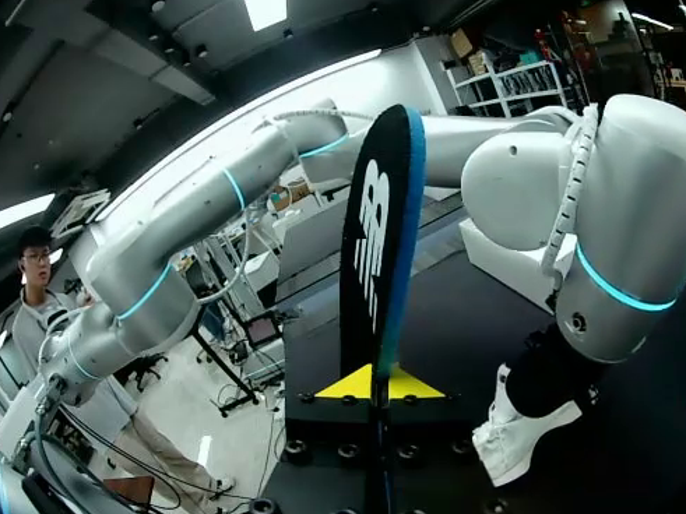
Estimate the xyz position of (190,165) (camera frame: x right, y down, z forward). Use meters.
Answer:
(-2.607, -1.514, 4.316)

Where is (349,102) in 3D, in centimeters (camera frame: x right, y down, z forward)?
(5.1, -249.6, 429.9)

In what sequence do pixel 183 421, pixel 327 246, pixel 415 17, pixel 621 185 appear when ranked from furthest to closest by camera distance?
pixel 415 17, pixel 183 421, pixel 327 246, pixel 621 185

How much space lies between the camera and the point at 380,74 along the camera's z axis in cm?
421.5

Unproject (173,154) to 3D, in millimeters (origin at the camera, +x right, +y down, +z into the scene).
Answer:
(-2860, -1672, 4094)

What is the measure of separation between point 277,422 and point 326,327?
3.904 ft

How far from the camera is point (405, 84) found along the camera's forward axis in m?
4.277

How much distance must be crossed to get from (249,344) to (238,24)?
370.2 cm

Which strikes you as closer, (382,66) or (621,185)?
(621,185)

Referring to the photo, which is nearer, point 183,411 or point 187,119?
point 183,411

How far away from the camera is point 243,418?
1.847 meters

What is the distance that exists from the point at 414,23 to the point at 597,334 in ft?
18.612

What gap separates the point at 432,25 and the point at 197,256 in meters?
4.947

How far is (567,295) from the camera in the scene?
0.591 feet

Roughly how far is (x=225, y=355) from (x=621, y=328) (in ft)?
10.284

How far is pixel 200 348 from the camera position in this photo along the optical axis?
329.3 cm

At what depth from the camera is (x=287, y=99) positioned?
4.223 meters

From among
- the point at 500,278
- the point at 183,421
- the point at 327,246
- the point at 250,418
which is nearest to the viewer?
the point at 500,278

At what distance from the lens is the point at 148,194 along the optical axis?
4.331 m

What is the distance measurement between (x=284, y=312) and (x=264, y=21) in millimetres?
2163

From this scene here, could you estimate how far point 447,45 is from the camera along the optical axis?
13.126ft

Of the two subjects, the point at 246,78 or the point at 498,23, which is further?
the point at 246,78

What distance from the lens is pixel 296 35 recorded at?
12.388 ft
